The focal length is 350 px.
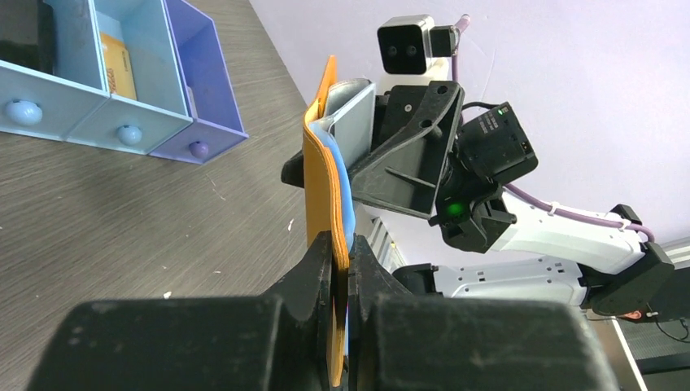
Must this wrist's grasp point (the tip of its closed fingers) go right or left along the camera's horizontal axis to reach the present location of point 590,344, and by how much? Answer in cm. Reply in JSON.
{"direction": "right", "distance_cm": 2.5}

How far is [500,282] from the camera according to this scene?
0.485 metres

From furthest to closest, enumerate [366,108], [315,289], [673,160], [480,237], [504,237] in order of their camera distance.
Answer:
[673,160], [504,237], [480,237], [366,108], [315,289]

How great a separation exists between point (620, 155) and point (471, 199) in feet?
1.721

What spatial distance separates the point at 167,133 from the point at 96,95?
0.084m

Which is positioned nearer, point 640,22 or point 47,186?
point 47,186

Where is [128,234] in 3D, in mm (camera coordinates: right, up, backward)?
(-196, -34, -314)

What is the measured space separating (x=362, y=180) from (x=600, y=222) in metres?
0.362

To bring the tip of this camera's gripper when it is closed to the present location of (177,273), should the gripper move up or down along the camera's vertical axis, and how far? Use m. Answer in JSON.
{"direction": "down", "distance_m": 0.056}

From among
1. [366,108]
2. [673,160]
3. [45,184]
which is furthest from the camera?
[673,160]

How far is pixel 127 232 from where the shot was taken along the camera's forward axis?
314 mm

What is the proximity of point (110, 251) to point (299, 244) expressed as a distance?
10.84 inches

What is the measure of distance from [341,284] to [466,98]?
677 millimetres

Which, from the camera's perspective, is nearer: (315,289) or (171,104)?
(315,289)

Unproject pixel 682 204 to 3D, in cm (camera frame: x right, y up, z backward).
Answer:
(65.7, -1.6, -67.8)

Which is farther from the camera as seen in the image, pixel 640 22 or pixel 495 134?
pixel 640 22

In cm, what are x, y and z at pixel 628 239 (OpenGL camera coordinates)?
(33.1, -5.0, -40.6)

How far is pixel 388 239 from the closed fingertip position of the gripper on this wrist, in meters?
0.722

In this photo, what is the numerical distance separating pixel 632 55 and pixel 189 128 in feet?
2.413

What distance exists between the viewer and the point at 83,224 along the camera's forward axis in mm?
285

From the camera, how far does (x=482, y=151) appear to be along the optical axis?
31.7cm

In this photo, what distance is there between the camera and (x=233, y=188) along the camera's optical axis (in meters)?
0.456

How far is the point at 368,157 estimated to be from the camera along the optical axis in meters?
0.211

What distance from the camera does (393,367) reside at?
0.106ft

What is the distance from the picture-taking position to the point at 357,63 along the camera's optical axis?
71.9 centimetres

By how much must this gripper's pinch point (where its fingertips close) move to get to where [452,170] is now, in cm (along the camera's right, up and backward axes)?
(10.5, 4.3, -18.4)

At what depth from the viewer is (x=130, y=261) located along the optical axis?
30.6 cm
